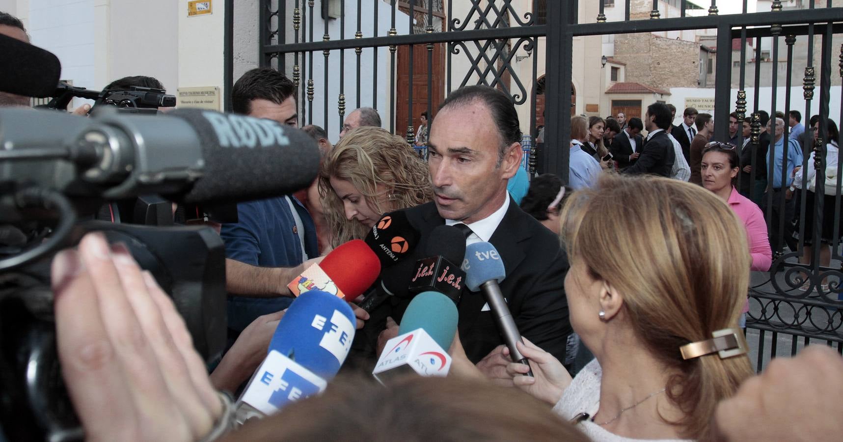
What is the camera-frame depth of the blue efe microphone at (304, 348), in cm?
135.9
